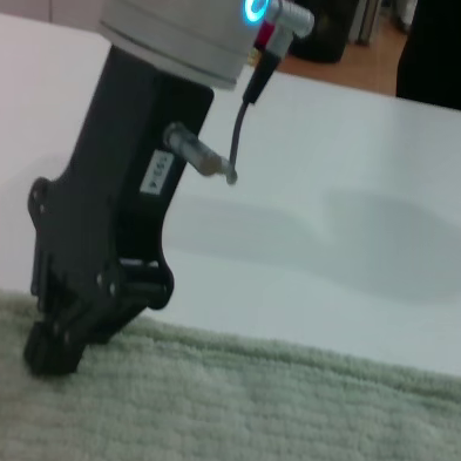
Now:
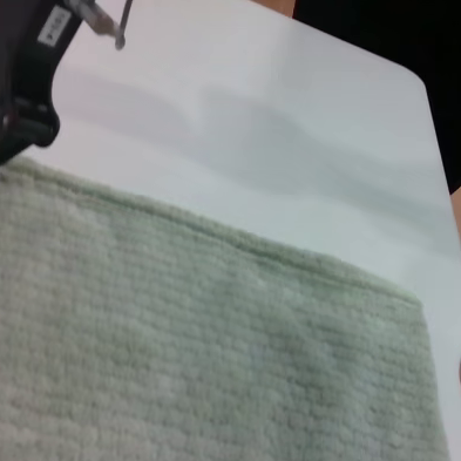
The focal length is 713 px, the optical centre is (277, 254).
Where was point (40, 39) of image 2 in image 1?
[143, 189]
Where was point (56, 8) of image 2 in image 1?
[157, 153]
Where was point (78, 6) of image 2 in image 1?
[179, 147]
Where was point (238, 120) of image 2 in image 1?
[365, 223]
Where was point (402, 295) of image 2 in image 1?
out of view
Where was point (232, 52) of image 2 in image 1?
[345, 147]
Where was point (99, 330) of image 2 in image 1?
out of view
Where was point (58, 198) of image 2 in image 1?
[181, 360]
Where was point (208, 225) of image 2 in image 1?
[356, 366]
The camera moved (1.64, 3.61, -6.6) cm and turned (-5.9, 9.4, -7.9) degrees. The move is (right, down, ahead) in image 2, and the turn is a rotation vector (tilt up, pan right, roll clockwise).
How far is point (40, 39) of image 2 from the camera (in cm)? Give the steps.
In image 1: (143, 189)
Lens distortion: small
Corrected for the turn = (143, 189) rotated by (5.9, -9.4, 7.9) degrees = (30, 82)
Shift in y = 82 − 39 = 43 px
Pixels from centre = 82 − 254 = -172 px
Depth = (focal length × move down − pixels from centre × move ahead) ÷ shift = (713 × 3.61 − (-172) × (-6.6)) ÷ 43 = (2573.93 − 1135.2) ÷ 43 = 1438.73 ÷ 43 = 33.5 cm
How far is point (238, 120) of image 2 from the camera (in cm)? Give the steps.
In image 1: (365, 223)
Lens distortion: small
Corrected for the turn = (365, 223) rotated by (5.9, -9.4, 7.9) degrees = (257, 154)
Shift in y = 154 − 120 = 34 px
Pixels from centre = 154 − 254 = -100 px
Depth = (focal length × move down − pixels from centre × move ahead) ÷ shift = (713 × 3.61 − (-100) × (-6.6)) ÷ 34 = (2573.93 − 660) ÷ 34 = 1913.93 ÷ 34 = 56.3 cm
